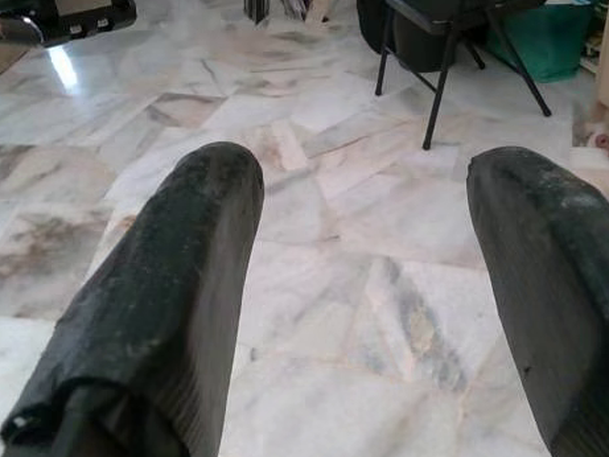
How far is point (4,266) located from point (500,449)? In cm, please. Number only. 128.3
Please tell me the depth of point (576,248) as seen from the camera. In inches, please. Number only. 2.4
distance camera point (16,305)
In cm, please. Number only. 134.9
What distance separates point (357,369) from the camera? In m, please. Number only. 1.045
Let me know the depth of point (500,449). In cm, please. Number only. 88.2
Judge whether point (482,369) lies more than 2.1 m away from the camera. no
